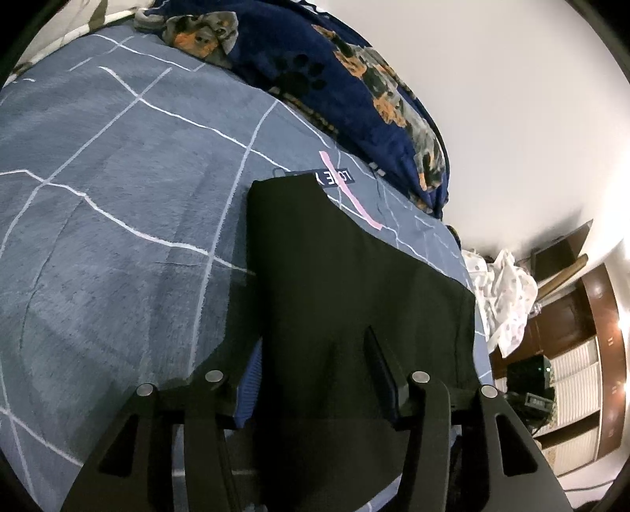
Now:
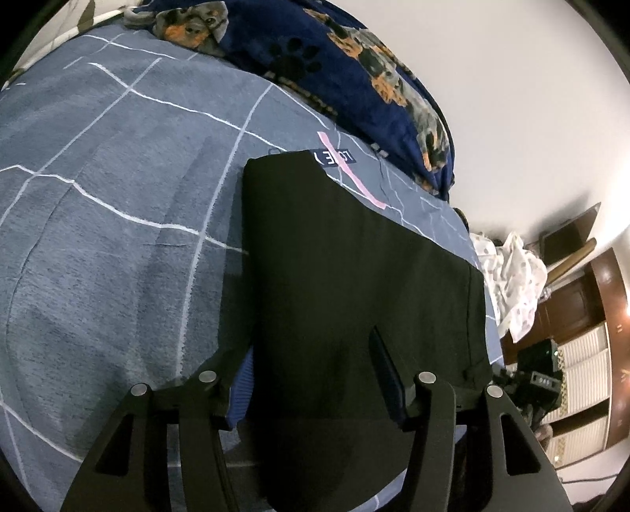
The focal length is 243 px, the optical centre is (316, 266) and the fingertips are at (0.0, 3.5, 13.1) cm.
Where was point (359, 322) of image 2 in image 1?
[356, 335]
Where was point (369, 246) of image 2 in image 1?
[367, 270]
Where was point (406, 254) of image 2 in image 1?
[400, 276]
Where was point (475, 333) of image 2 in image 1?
[465, 353]
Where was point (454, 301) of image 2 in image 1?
[446, 321]
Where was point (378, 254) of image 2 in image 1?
[376, 277]
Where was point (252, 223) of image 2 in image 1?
[258, 244]
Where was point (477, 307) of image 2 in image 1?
[467, 328]
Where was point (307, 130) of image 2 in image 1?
[309, 149]
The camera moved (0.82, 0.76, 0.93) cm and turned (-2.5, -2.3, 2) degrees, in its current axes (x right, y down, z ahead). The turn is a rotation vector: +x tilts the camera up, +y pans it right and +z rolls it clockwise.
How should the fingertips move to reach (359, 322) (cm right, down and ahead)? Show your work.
Same point in image 1: (356, 335)
Lens distortion: small
With the camera's turn undone = (356, 335) rotated by (2.5, 2.3, -2) degrees = (368, 323)
Parallax in x = 368 - 359 = 9 px, too small to triangulate
Depth by eye ≈ 14.5 cm
Right of the camera ≈ 2.6 cm
Down from the camera ≈ 3.5 cm
From the fingertips = (right, down, depth) - fingertips = (2.6, 3.5, 14.5) - (0.0, 3.5, 13.1) = (2.6, 0.0, 1.4) cm
Between the fingers? maybe
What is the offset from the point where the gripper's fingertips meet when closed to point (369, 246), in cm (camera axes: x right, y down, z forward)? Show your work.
Same point in image 1: (367, 270)
Lens distortion: small
With the camera's turn undone = (367, 270) rotated by (2.5, 2.3, -2) degrees = (377, 257)
Parallax in y = 257 - 246 = 11 px
Pixels from centre = 257 - 266 = -9 px
Depth = (focal length * move down - pixels from centre * move ahead) / parallax = (243 * 0.76 - (-9) * 0.93) / 11 = (184.68 - (-8.37)) / 11 = 193.05 / 11 = 17.6 cm
Right of the camera = (x - centre x) * depth / focal length = (369 - 316) * 17.6 / 243 = 3.8 cm
Down from the camera = (y - centre y) * depth / focal length = (246 - 266) * 17.6 / 243 = -1.4 cm
From the fingertips = (right, down, depth) - fingertips = (3.8, -1.4, 17.6) - (0.0, 3.5, 13.1) = (3.8, -4.9, 4.5) cm
Between the fingers? no
